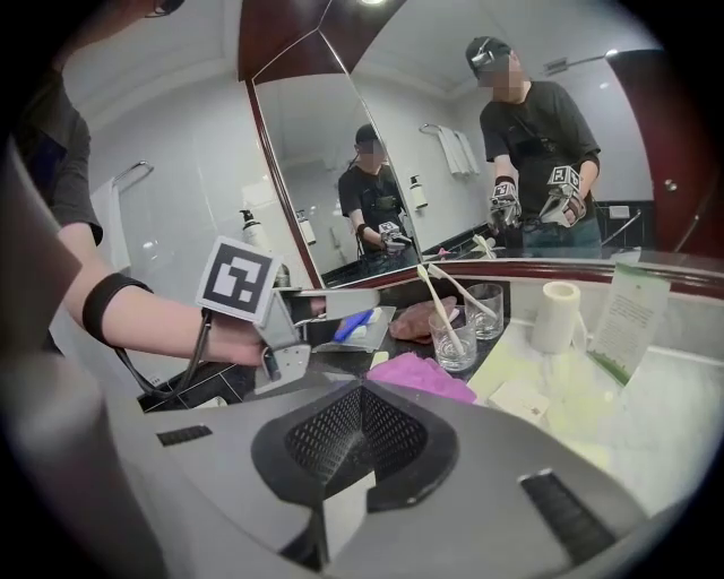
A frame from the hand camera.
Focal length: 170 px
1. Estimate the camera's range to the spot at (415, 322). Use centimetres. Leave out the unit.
40
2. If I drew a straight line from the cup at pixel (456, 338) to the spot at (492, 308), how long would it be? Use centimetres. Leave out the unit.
10
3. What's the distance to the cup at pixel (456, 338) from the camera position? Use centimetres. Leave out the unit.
26
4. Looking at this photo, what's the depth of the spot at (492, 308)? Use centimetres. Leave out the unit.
28
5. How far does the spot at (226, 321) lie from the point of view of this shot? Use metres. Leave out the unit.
0.15
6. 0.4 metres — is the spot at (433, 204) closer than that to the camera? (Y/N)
N.
